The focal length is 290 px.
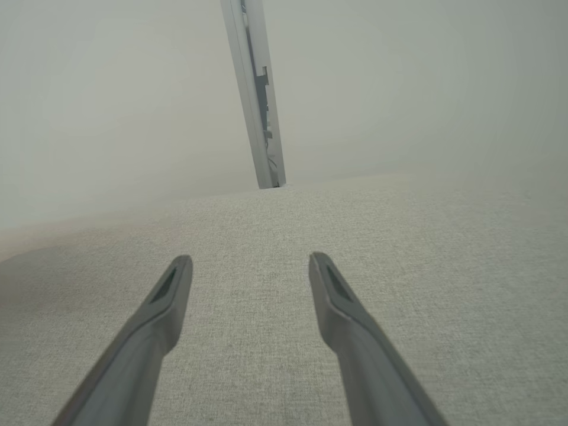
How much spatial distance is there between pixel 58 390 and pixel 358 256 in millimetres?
244

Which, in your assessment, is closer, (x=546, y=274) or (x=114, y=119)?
(x=546, y=274)

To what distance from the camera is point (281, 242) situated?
0.284 meters

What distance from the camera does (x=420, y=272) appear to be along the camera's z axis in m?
0.228

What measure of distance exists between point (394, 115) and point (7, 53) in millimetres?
840

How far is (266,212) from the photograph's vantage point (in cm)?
35.2

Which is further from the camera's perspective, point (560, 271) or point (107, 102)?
point (107, 102)

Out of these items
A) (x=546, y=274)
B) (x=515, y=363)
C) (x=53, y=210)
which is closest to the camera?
(x=515, y=363)

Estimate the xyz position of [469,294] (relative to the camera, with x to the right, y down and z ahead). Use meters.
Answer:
(0.122, 0.055, 0.205)

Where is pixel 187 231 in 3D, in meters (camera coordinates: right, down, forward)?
(-0.113, 0.022, 0.331)

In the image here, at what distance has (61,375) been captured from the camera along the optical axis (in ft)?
0.584

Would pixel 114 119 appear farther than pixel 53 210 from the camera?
No

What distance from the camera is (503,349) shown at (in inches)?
6.63

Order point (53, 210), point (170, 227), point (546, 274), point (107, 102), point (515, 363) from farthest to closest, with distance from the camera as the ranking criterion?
point (53, 210) → point (107, 102) → point (170, 227) → point (546, 274) → point (515, 363)

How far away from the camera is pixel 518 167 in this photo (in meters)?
0.380

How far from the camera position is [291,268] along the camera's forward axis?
9.75 inches

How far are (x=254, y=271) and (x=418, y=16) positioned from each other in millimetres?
569

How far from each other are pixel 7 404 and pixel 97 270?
13.8cm

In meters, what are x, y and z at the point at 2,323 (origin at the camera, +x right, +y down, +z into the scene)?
(-0.260, 0.101, 0.228)

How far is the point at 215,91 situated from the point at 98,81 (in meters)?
0.260

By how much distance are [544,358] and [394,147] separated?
57.1 cm

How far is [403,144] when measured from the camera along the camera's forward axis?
2.218ft

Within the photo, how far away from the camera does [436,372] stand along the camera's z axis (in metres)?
0.160
